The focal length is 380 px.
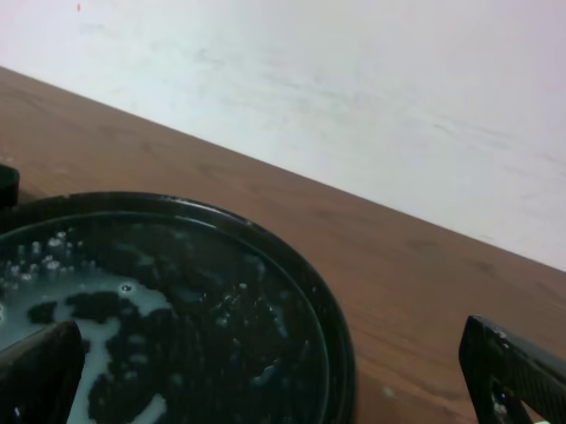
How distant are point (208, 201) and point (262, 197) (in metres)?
0.08

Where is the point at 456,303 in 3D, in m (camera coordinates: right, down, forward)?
(0.192, 0.101, 0.433)

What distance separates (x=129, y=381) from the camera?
0.26 m

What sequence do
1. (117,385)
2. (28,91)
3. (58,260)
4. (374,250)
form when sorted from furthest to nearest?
(28,91) → (374,250) → (58,260) → (117,385)

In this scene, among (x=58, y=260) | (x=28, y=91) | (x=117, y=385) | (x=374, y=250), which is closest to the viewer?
(x=117, y=385)

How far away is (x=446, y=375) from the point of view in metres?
0.34

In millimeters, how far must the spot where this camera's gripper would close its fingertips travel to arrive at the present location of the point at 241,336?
229

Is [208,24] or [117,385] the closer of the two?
[117,385]

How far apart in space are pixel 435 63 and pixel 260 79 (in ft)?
0.85

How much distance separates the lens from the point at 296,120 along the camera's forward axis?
0.62 metres

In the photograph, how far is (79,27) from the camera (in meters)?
0.70

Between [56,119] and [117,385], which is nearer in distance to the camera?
[117,385]

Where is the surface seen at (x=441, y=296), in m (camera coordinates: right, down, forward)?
(0.177, 0.095, 0.438)

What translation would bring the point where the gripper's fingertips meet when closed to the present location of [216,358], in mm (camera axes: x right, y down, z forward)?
(-46, 77, 193)

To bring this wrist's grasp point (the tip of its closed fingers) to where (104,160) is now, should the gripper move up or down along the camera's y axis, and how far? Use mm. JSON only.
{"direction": "up", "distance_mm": 108}

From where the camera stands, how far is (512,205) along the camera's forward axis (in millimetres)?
550

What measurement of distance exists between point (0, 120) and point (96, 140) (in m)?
0.15

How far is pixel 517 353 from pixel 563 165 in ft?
1.79

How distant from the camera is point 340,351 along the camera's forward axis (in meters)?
0.31

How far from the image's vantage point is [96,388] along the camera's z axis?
24.6 cm

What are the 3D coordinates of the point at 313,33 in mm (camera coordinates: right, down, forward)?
(44, -262, 561)

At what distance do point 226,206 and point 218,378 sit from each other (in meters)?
0.26

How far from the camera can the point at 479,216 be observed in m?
0.57

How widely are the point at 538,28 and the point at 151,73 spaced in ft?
1.92

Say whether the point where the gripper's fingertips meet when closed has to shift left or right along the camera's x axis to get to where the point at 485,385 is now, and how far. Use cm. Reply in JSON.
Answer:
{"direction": "right", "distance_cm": 5.0}

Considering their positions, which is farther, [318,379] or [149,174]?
[149,174]

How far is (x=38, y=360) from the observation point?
0.08m
